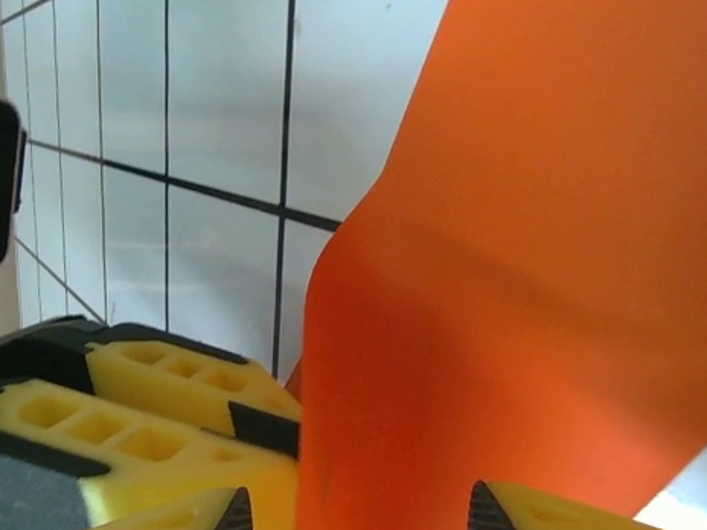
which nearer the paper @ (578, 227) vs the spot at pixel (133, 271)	the paper @ (578, 227)
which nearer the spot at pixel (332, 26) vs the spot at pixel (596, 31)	the spot at pixel (596, 31)
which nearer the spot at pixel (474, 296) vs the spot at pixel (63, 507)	the spot at pixel (63, 507)
